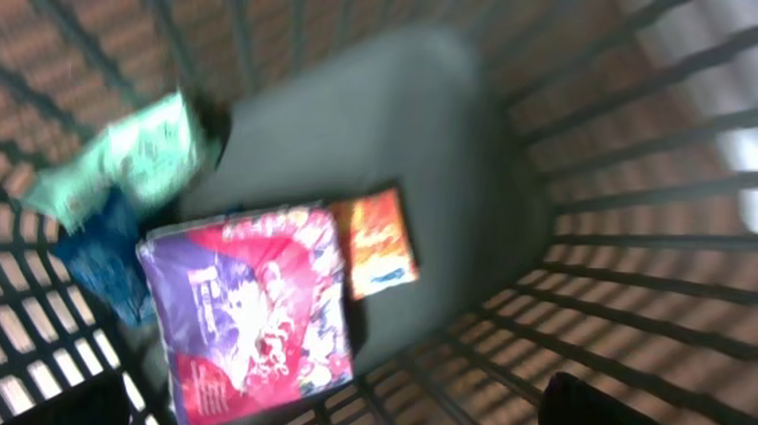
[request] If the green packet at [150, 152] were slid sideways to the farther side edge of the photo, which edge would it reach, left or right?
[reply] right
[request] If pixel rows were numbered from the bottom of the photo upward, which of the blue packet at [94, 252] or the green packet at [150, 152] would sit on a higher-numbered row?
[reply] the green packet
